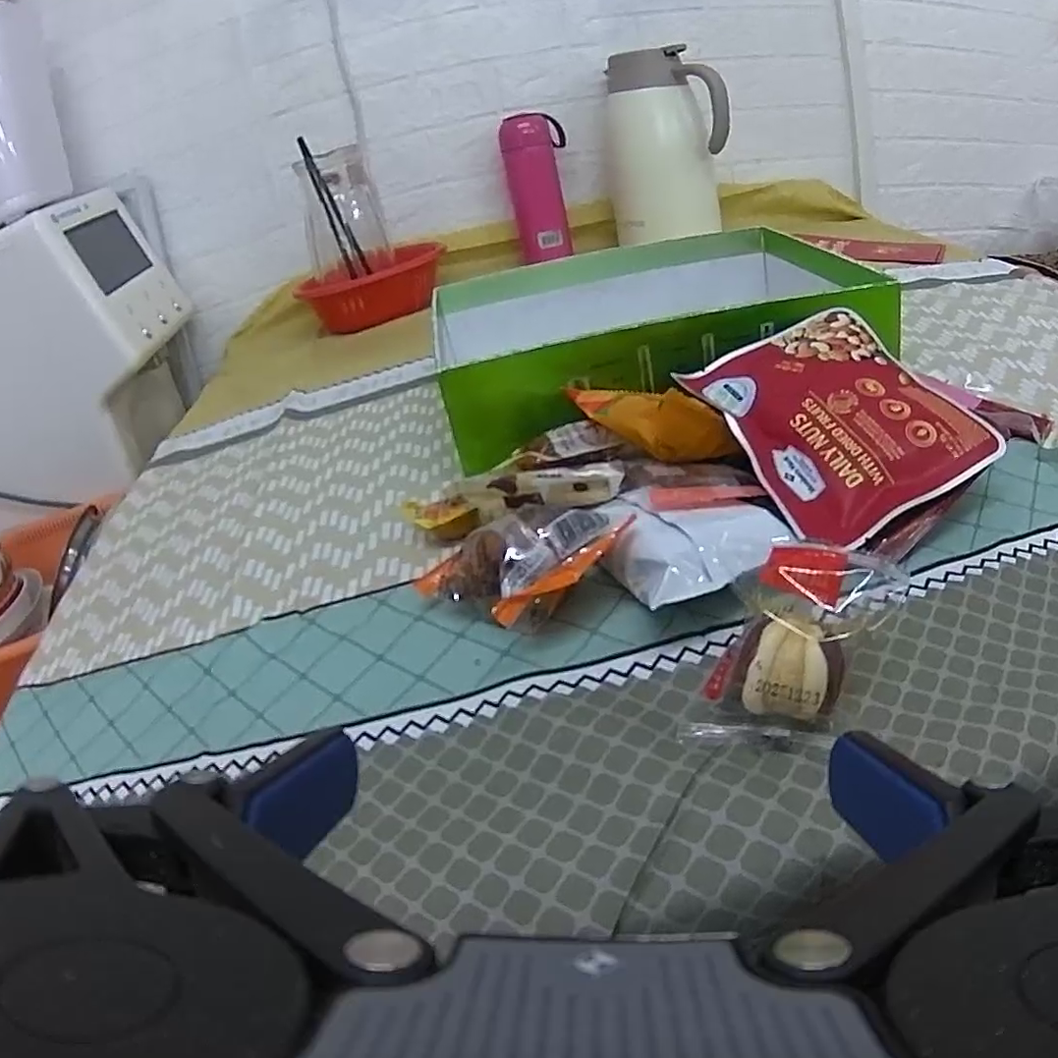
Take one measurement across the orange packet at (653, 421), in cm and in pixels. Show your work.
Real size ≈ 3.0 cm
Opposite edges: (653, 456), (654, 394)
Size in pixels = sqrt((654 - 653)^2 + (456 - 394)^2) = 62 px
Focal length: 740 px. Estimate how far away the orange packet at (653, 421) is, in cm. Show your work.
Distance from the camera = focal length * real size / size in pixels = 740 * 3.0 / 62 = 35.8 cm
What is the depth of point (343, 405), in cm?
56.3
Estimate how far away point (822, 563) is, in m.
0.235
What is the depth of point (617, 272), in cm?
56.3
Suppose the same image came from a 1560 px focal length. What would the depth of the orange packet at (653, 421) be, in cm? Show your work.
Distance from the camera = focal length * real size / size in pixels = 1560 * 3.0 / 62 = 75.5 cm
